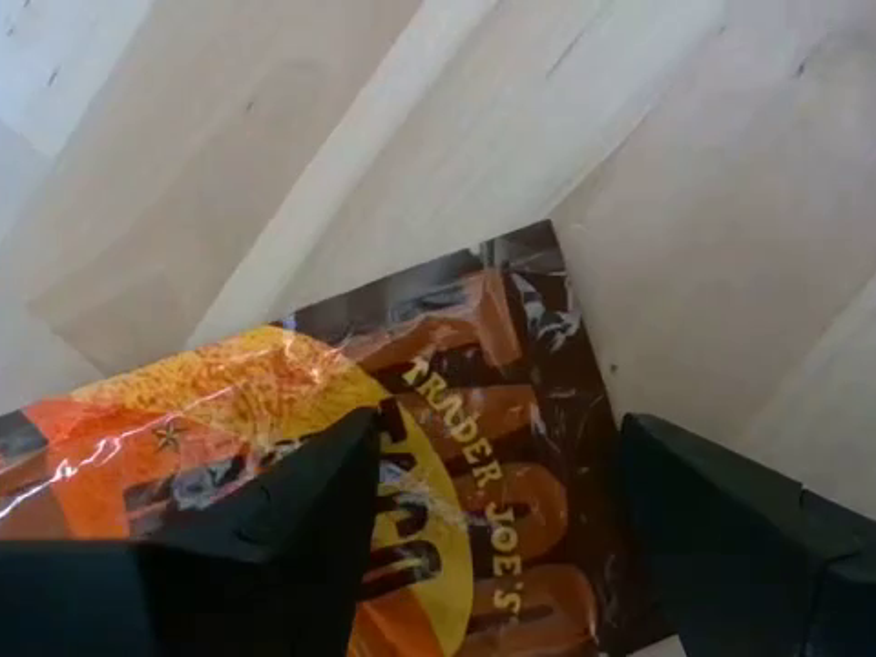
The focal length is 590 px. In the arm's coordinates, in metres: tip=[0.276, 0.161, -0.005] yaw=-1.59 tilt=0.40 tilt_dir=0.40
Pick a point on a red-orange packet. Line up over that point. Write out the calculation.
Red-orange packet: at (448, 455)
Where the gripper would land: (488, 437)
Error right in the picture ≈ -0.006 m
Error up in the picture ≈ -0.002 m
Picture right, in the arm's axes = (cos(yaw), sin(yaw)) = (cos(-1.59), sin(-1.59)) = (-0.019, -1.000)
Picture up, in the arm's axes = (-sin(yaw), cos(yaw)) = (1.000, -0.019)
Move = error right × picture right + error up × picture up = -0.006 × (-0.019, -1.000) + (-0.002) × (1.000, -0.019) = (-0.002, 0.006) m
Goal = tip + move = (0.276, 0.161) + (-0.002, 0.006) = (0.274, 0.167) m
Length of the move = √((-0.002)² + 0.006²) = 0.006 m
Lined up already (within 0.02 m)? 0.006 < 0.02, so yes
